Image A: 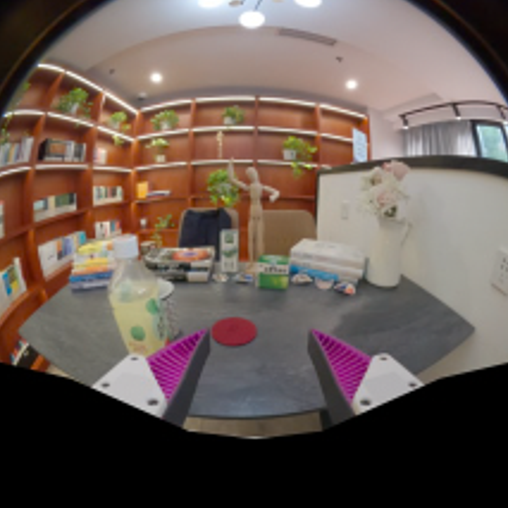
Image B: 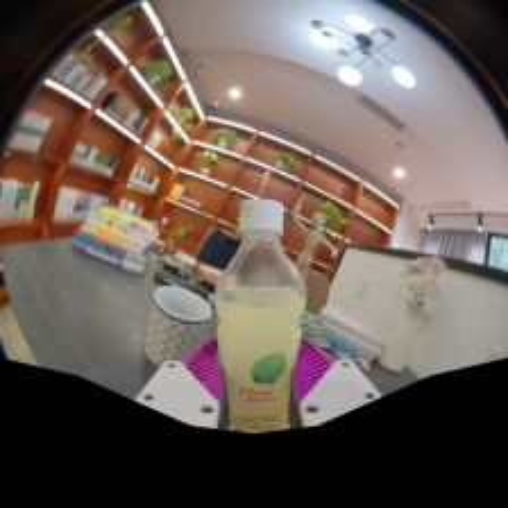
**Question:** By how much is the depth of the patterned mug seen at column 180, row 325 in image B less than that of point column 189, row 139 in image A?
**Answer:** 1.98 m

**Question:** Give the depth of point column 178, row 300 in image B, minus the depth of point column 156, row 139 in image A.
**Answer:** -1.95 m

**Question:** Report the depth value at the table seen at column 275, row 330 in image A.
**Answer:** ~0.39 m

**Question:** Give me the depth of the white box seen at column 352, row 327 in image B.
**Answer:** ~0.49 m

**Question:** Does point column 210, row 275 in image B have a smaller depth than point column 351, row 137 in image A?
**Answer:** yes

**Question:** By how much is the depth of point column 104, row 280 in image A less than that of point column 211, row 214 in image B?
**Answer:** 2.05 m

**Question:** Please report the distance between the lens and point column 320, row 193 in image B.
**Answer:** ~2.44 m

